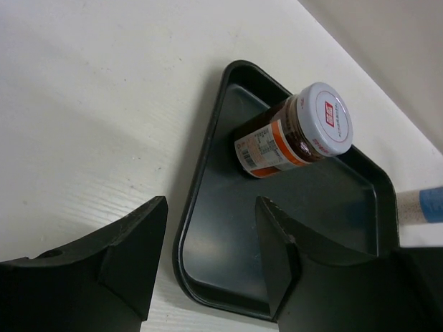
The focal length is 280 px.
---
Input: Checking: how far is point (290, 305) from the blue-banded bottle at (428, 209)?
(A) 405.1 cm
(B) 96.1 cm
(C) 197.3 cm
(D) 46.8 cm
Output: (D)
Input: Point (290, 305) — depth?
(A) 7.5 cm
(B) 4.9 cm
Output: (A)
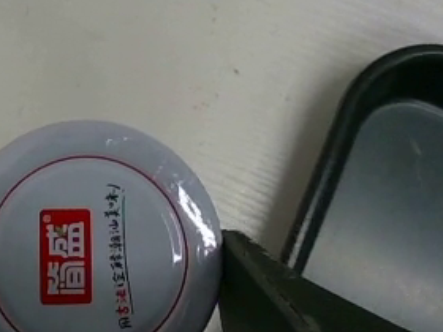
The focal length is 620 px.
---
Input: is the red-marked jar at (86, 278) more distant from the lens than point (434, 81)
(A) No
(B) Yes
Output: (A)
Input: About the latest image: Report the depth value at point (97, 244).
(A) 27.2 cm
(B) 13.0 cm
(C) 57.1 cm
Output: (B)
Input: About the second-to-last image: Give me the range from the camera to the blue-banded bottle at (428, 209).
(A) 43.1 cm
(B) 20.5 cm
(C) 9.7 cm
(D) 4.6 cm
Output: (A)
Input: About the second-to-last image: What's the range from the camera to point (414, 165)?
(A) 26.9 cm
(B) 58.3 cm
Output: (B)
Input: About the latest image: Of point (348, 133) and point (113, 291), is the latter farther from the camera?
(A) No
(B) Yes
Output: (A)
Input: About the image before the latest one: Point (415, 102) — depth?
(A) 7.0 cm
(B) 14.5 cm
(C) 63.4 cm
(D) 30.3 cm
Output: (C)
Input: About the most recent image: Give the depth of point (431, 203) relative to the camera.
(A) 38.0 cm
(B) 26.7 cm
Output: (B)
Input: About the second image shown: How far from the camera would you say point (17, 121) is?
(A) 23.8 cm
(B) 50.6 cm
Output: (A)
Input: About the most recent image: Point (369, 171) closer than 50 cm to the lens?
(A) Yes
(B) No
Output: (A)
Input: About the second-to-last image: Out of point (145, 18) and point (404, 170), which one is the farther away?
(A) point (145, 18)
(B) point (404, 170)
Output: (B)
